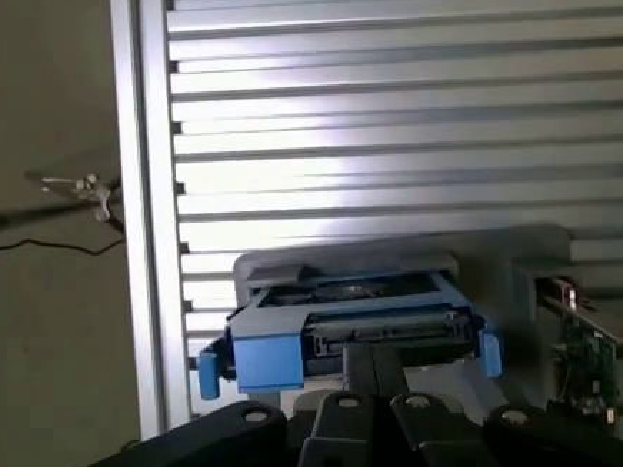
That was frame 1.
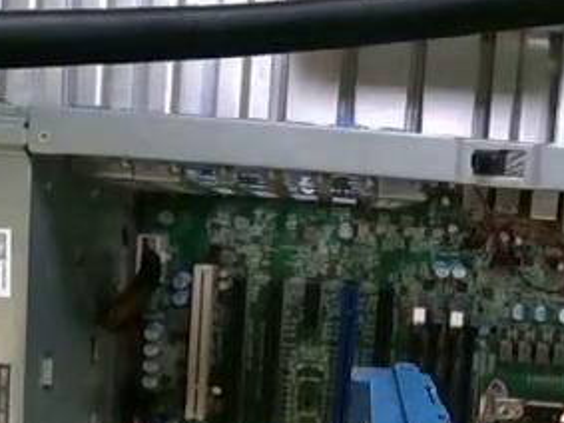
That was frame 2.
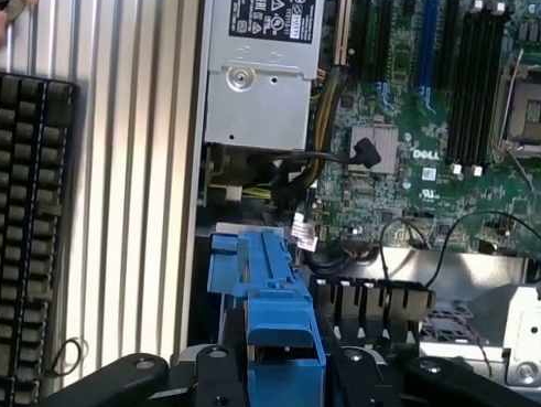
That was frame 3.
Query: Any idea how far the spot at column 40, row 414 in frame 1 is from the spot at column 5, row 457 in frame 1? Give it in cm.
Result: Best guess: 15.3 cm.
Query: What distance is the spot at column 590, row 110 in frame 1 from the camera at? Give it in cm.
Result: I'd say 34.9 cm.
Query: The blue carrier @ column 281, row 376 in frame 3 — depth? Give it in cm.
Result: 11.2 cm, roughly.
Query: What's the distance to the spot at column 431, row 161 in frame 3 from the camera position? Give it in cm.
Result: Depth: 43.4 cm.
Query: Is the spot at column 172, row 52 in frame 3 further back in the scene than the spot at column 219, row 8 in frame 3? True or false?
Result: True
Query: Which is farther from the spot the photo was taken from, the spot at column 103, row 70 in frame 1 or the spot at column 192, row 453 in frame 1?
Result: My answer is the spot at column 103, row 70 in frame 1.
